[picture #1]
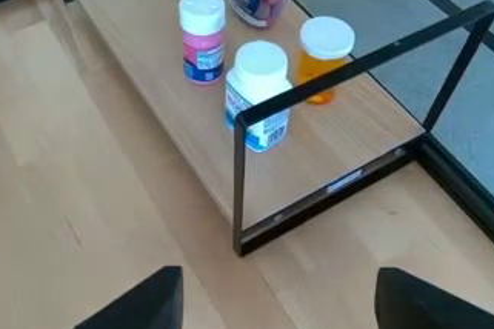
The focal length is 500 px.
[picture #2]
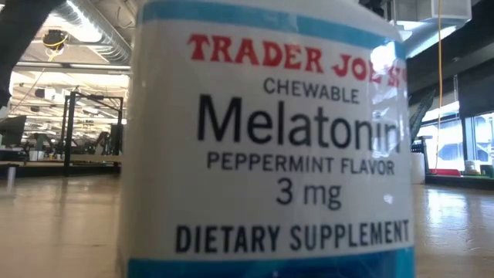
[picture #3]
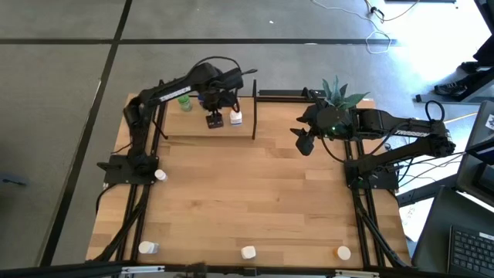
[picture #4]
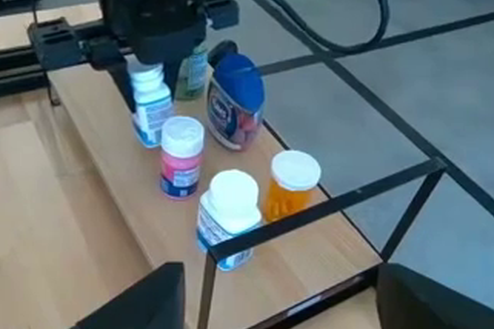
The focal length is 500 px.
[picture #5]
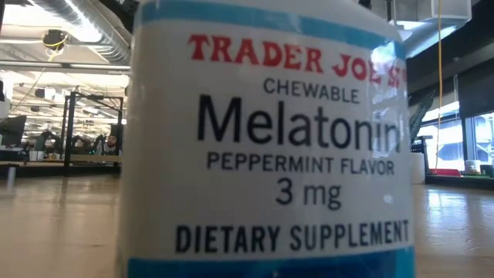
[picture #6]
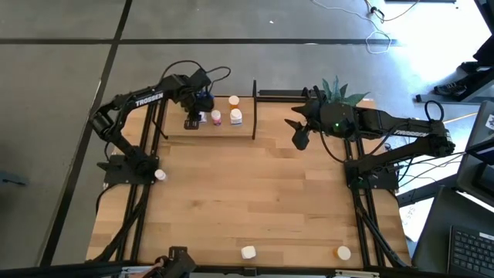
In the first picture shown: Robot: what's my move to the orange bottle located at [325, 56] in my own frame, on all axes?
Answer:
right: 0.067m, up: 0.027m, forward: 0.336m
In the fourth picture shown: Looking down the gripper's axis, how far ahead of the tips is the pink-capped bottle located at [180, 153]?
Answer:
0.351m
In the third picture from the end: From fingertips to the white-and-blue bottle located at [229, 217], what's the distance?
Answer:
0.302m
